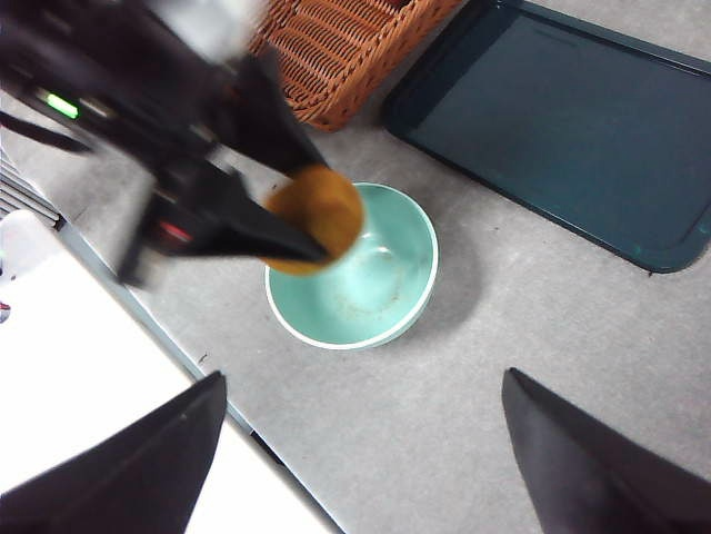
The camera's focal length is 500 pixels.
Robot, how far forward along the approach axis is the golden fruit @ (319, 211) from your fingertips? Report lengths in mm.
Approximately 141 mm.

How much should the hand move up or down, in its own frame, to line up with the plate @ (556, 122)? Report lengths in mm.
The gripper should go 34 mm up.

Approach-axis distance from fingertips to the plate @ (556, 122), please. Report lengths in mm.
The plate @ (556, 122): 295 mm.

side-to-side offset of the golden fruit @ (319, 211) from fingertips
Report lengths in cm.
2.3 cm left or so.

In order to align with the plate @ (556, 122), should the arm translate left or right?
My answer: right.

